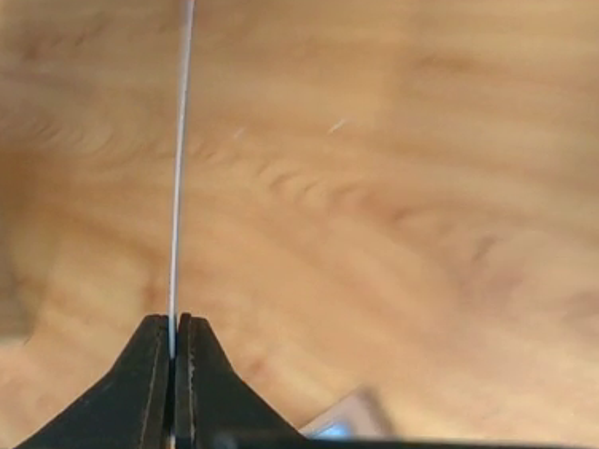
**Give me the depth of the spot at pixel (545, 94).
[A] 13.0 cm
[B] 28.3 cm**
B

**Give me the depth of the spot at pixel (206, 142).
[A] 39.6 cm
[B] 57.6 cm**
A

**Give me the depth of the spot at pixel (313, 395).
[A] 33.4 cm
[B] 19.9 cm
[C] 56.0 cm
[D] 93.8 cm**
A

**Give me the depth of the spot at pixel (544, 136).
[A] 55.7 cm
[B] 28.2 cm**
B

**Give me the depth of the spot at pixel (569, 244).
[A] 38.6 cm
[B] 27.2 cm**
B

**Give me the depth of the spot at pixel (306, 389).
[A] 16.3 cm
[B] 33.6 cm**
B

